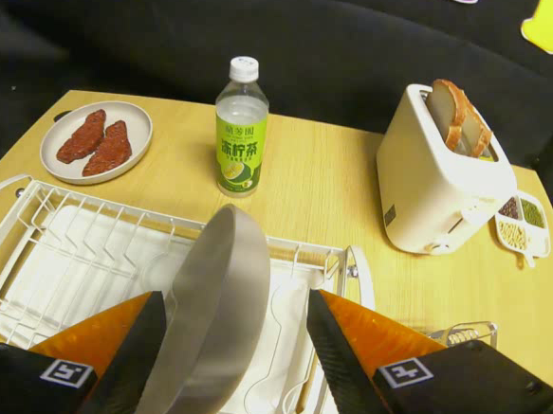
Does the green-labelled drink bottle stretch wider than 10cm? Answer: No.
Which is farther away in this picture, the wooden table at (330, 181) or the white toaster? Answer: The wooden table.
The green-labelled drink bottle — depth? Answer: 32.2cm.
